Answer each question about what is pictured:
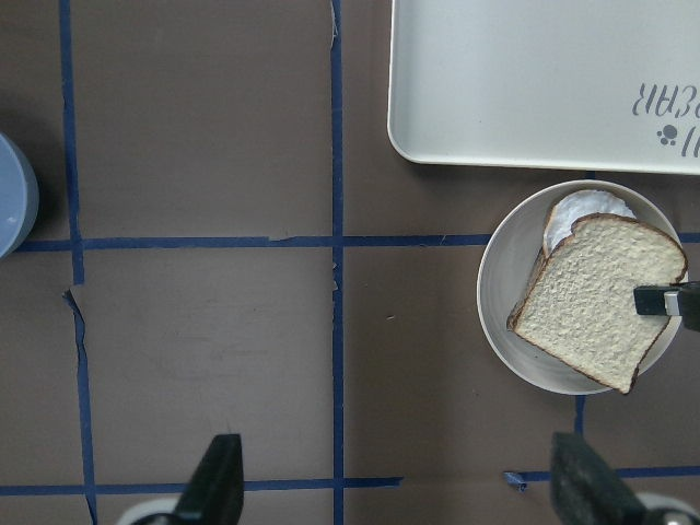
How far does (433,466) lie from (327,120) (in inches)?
14.31

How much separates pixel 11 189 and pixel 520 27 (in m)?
0.470

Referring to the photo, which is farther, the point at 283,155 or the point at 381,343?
the point at 381,343

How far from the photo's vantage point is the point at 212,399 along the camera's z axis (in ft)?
1.658

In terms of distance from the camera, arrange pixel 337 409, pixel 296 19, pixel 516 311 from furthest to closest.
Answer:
pixel 337 409
pixel 516 311
pixel 296 19

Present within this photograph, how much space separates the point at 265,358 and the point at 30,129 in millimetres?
295

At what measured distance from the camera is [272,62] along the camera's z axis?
0.449 meters

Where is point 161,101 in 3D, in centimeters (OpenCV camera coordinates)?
(-17.5, -14.4, 45.1)

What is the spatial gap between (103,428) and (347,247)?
30.2 centimetres

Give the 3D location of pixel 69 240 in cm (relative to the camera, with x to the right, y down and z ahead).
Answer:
(-26.7, -2.2, 47.0)

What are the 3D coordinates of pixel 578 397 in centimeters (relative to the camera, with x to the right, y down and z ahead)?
(22.4, 13.7, 52.3)

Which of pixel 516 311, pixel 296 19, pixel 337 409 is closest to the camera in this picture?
pixel 296 19

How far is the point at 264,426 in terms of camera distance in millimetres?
513

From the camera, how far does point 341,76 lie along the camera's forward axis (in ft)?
1.486

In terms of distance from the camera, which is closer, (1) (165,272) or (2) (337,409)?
(1) (165,272)

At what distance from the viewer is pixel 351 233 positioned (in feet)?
1.575

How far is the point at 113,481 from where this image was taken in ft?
1.696

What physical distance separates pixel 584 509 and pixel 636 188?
1.451 feet

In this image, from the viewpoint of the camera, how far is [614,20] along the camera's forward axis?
0.452 meters

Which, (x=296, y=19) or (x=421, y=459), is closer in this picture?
(x=296, y=19)

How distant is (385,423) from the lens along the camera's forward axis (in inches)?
20.44

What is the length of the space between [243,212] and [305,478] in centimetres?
27.9

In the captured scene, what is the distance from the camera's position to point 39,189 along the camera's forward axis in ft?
1.510
